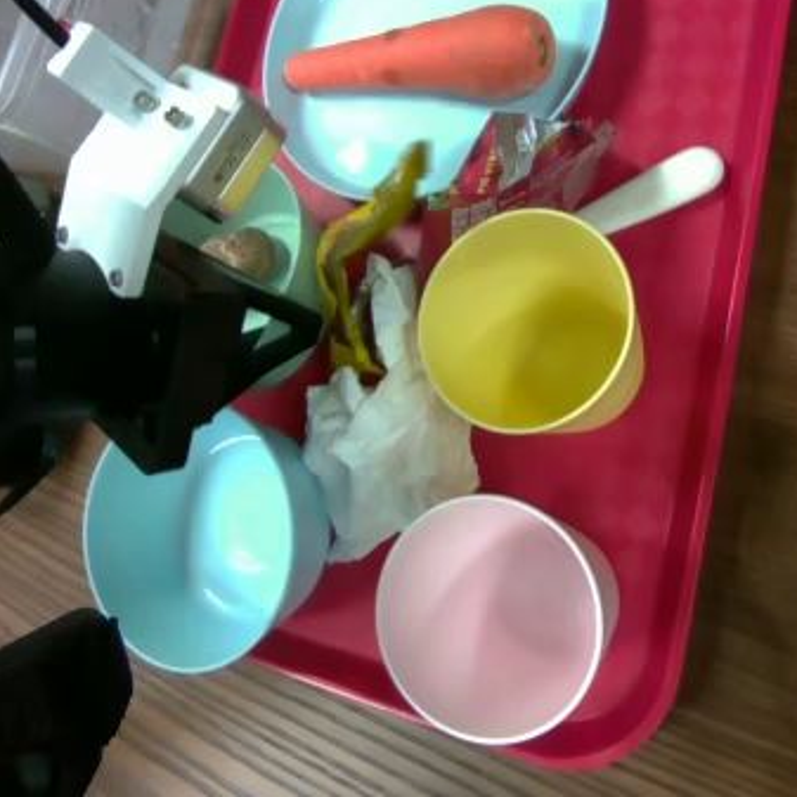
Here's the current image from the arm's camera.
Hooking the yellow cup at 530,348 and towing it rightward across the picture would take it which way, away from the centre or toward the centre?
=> Away from the centre.
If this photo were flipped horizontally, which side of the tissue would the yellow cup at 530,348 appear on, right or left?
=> Left.
